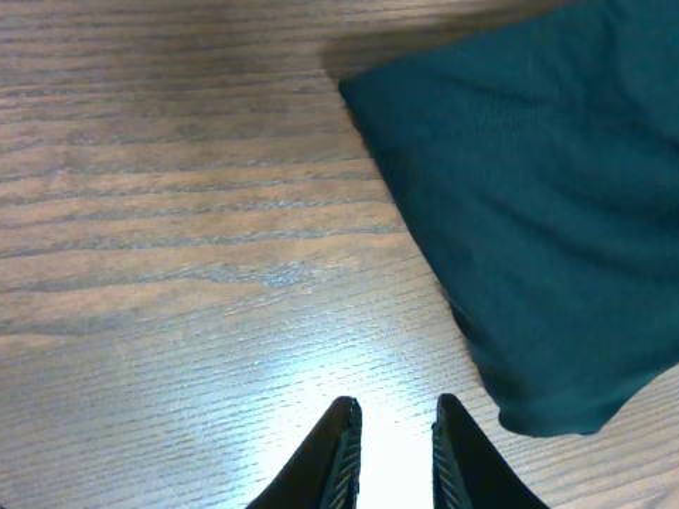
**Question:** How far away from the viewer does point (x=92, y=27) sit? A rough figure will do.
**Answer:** Close to 8 in.

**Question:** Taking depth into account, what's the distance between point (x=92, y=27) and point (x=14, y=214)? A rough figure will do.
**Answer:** 3 in or so.

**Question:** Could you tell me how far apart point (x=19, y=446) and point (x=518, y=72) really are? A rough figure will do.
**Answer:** Best guess: 11 in.

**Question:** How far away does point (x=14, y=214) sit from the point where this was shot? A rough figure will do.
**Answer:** 8 in from the camera.

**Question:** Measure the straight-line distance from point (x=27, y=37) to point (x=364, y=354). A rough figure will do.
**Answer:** 8 in or so.

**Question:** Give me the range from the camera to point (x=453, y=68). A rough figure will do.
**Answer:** Point (x=453, y=68) sits about 9 in away.

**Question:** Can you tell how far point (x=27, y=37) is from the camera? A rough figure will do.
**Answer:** Close to 8 in.

